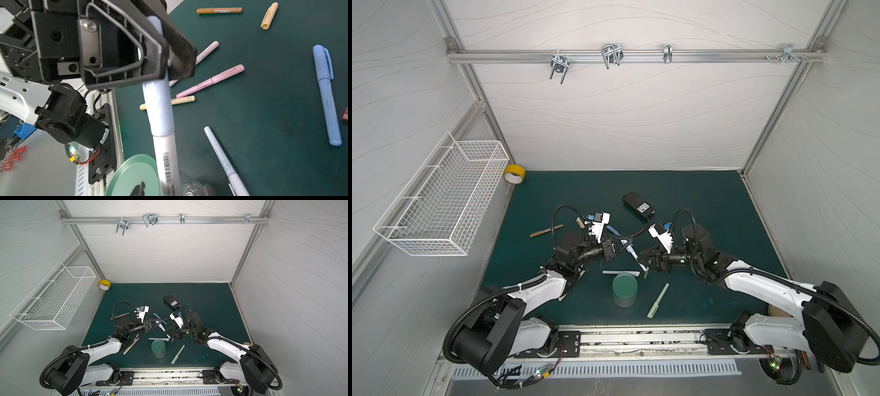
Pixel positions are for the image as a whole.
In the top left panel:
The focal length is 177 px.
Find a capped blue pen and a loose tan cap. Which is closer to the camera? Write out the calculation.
Capped blue pen: at (326, 94), depth ≈ 21.9 cm
Loose tan cap: at (269, 15), depth ≈ 33.8 cm
Comparison: 21.9 < 33.8
Closer to the camera: capped blue pen
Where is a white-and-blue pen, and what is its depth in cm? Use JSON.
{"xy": [233, 178], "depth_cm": 22.3}
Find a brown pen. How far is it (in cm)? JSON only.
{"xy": [218, 10], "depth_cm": 44.3}
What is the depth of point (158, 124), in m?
0.094
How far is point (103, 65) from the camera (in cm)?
11.9
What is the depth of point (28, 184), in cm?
51.9
